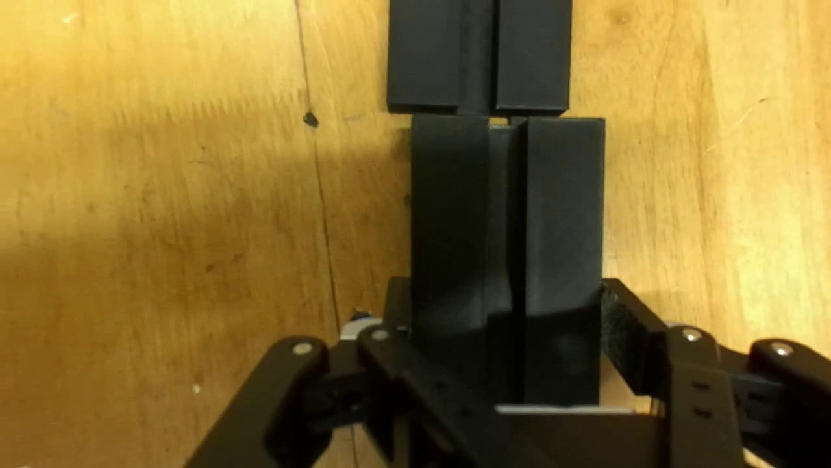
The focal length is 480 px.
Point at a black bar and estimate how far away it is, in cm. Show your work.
Pixel: (535, 20)
Endpoints: (498, 55), (569, 57)
Apparent size = √((569 − 498)² + (57 − 55)²) = 71 px
True size ≈ 2.5 cm
Depth = focal length × true size / apparent size = 480 × 2.5 / 71 = 16.9 cm
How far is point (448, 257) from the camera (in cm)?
15.0
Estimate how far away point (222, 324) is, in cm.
17.5
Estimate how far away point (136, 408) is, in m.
0.174
